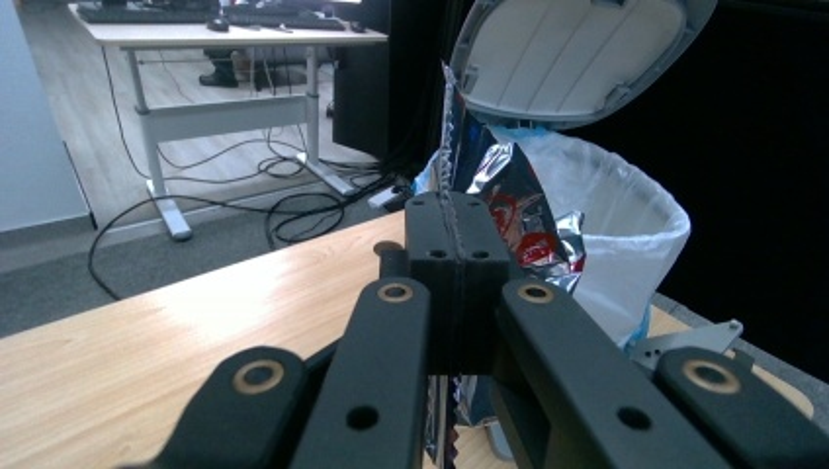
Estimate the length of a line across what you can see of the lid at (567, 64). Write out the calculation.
Actual size: about 19.3 cm
Opposite edges: (450, 64), (671, 64)
Apparent size = 671 - 450 = 221 px
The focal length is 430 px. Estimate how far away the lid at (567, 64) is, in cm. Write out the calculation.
Depth = focal length * actual size / apparent size = 430 * 19.3 / 221 = 37.6 cm
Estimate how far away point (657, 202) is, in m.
0.36
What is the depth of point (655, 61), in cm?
37.2
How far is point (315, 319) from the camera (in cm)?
52.0
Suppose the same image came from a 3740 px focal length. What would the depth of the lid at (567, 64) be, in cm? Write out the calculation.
Depth = focal length * actual size / apparent size = 3740 * 19.3 / 221 = 326.6 cm
